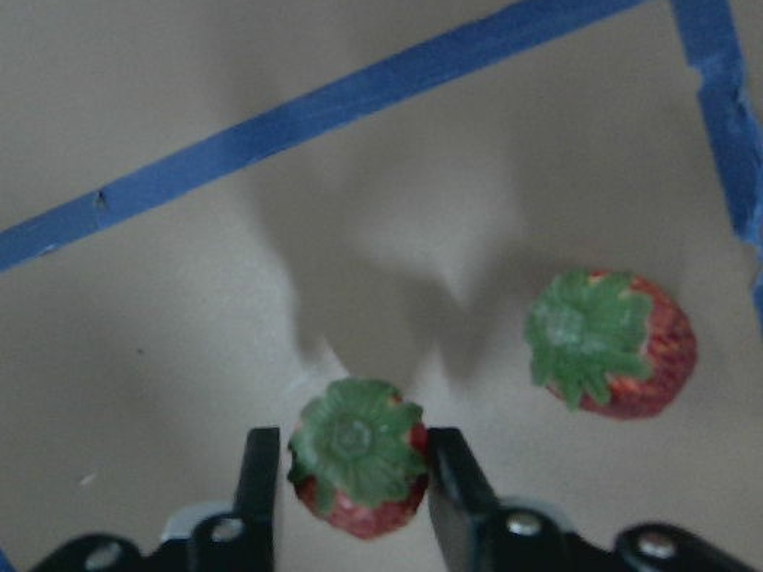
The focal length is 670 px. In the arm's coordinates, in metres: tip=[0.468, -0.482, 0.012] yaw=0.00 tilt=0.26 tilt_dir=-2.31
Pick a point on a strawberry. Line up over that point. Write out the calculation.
Strawberry: at (610, 340)
Where the gripper would land: (353, 469)
Offset right in the image: about 0.051 m
Offset up in the image: about 0.043 m
Image right, in the arm's axes = (cos(yaw), sin(yaw)) = (cos(0.00), sin(0.00)) = (1.000, 0.000)
Image up, in the arm's axes = (-sin(yaw), cos(yaw)) = (0.000, 1.000)
Move = offset right * image right + offset up * image up = 0.051 * (1.000, 0.000) + 0.043 * (0.000, 1.000) = (0.051, 0.043) m
New position = tip + move = (0.468, -0.482) + (0.051, 0.043) = (0.519, -0.439) m
Distance to move = sqrt(0.051^2 + 0.043^2) = 0.067 m
Lined up to begin with (within 0.02 m)? 0.067 >= 0.02, so no
